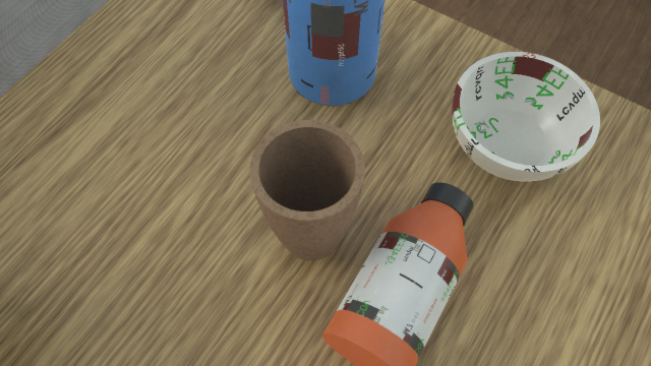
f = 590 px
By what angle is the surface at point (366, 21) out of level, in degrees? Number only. 90
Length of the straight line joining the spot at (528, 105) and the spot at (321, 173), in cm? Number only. 16.9
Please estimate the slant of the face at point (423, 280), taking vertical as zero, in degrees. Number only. 69
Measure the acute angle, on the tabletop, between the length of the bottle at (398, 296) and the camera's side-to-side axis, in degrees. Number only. 60
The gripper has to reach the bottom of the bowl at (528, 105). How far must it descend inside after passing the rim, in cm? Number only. 3.8
